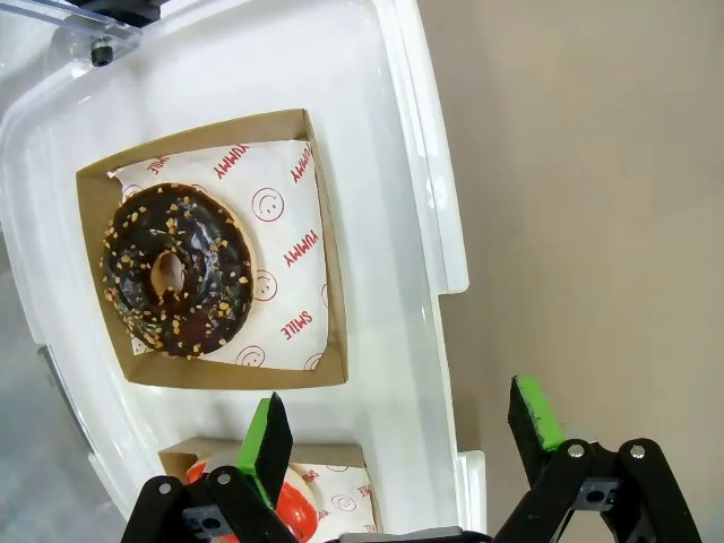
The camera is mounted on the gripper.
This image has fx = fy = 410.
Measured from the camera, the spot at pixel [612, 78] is 17.3 cm away.
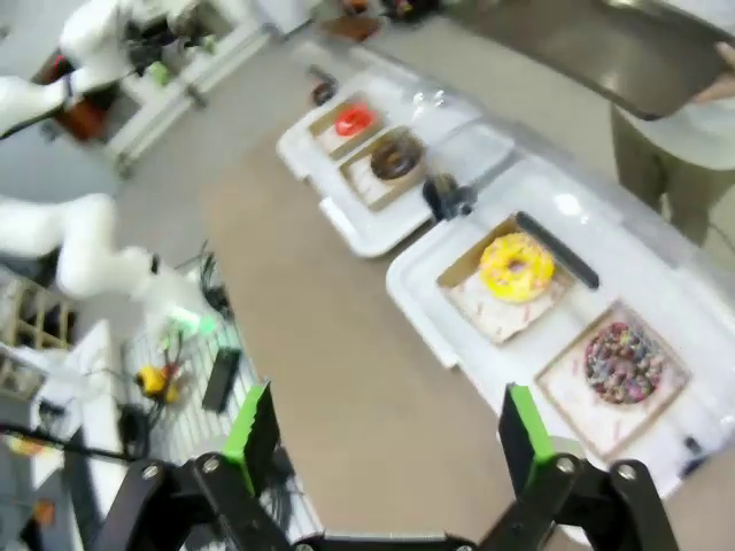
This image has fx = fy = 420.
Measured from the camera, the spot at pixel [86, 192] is 346.1 cm away.
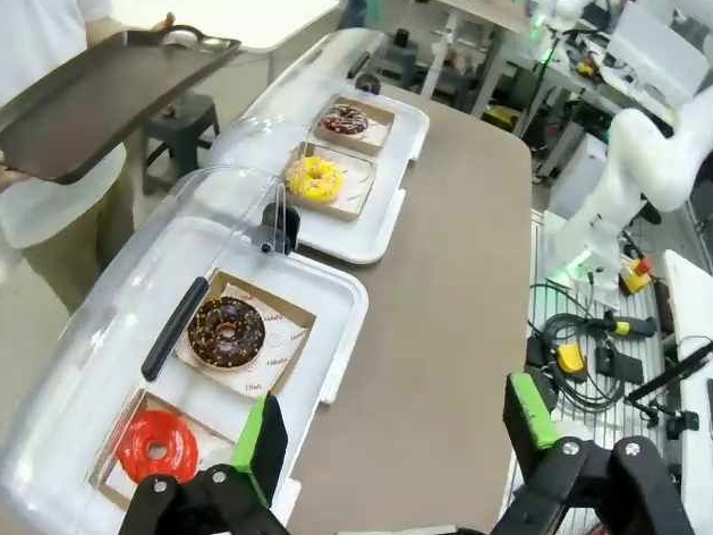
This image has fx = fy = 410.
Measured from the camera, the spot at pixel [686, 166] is 55.3 cm away.
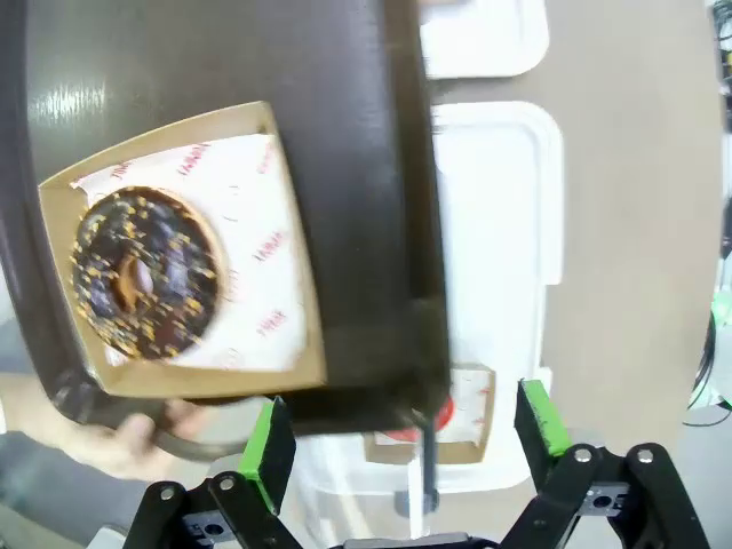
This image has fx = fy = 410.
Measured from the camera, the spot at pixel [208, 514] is 8.6 cm away.
